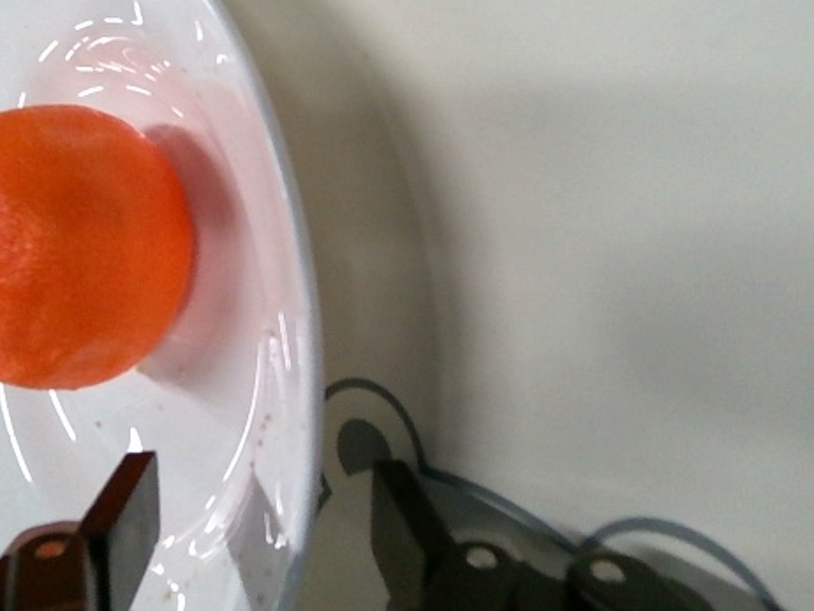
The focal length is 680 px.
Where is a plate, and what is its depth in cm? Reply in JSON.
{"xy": [87, 11], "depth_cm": 17.8}
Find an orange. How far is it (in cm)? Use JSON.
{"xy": [53, 249], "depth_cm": 14.6}
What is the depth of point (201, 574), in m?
0.165
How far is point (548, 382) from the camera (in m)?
0.112
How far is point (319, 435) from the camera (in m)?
0.116
